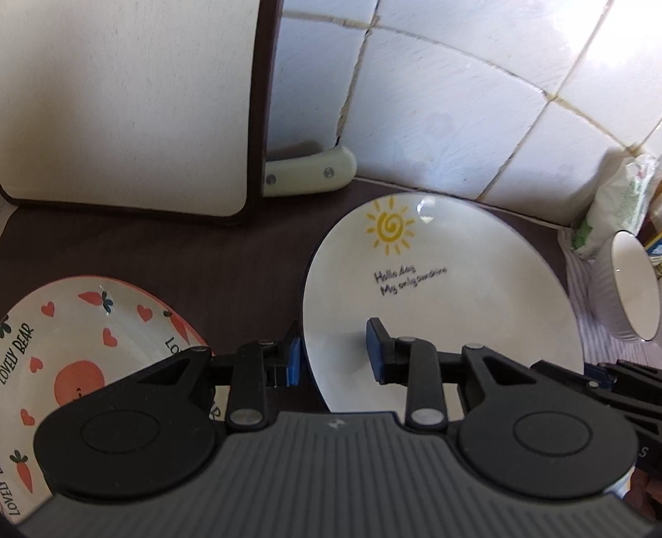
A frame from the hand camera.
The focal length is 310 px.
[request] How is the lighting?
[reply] The light is uneven, with bright glare on the tiles at the upper right and darker areas elsewhere.
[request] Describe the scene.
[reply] A black gripper reaches over a dark surface holding a white plate with a yellow sun print and another plate decorated with hearts and carrots. Behind them are a white board with a dark rim and a pale-handled utensil, set against a tiled wall. A white cup or bowl sits at the right.
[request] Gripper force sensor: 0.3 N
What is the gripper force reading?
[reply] 0.3 N
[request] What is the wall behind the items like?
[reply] It is covered in white tiles with discolored grout lines.
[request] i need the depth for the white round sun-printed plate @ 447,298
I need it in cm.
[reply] 20.2 centimetres.
